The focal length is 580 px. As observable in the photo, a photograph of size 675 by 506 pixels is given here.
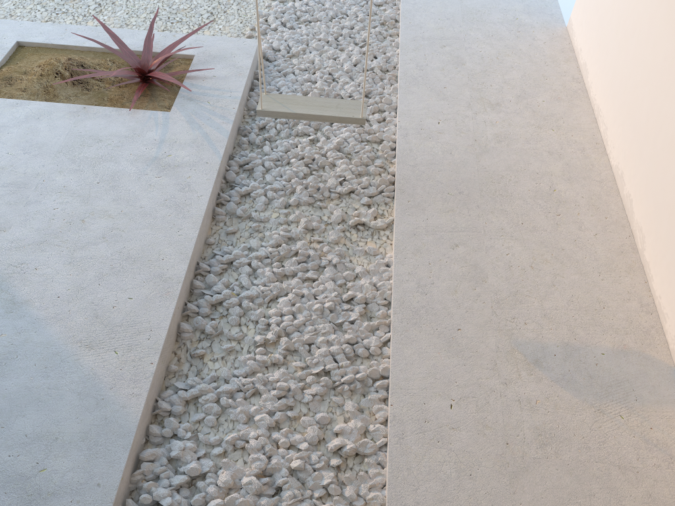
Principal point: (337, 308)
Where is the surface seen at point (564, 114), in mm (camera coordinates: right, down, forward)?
(1242, -1059, 3182)

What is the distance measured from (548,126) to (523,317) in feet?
4.36

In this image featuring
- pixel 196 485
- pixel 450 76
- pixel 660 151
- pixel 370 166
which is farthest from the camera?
pixel 450 76

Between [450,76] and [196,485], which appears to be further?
[450,76]

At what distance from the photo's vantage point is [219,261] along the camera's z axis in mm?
2465

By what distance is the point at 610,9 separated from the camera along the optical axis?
3.10 meters

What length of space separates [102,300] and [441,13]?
295 cm

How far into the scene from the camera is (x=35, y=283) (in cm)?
225

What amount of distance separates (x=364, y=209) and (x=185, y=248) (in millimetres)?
853

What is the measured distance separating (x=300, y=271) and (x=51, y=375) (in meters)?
1.03

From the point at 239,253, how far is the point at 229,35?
1911 mm

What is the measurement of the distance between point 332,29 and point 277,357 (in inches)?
96.7

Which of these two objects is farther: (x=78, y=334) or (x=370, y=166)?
(x=370, y=166)

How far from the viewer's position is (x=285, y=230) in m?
2.61

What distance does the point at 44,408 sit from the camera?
1.94 metres

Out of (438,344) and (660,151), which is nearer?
(438,344)

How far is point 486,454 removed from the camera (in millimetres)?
1963

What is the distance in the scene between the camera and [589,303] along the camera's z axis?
7.81 feet

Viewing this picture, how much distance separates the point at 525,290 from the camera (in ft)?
7.89

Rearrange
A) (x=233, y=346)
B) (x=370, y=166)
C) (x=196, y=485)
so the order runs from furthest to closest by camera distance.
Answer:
(x=370, y=166) → (x=233, y=346) → (x=196, y=485)

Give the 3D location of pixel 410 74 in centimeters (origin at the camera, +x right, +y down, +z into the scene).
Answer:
(42, -135, 337)

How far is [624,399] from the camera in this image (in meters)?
2.11

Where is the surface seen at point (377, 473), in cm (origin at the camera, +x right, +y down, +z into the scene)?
(13, 55, 193)
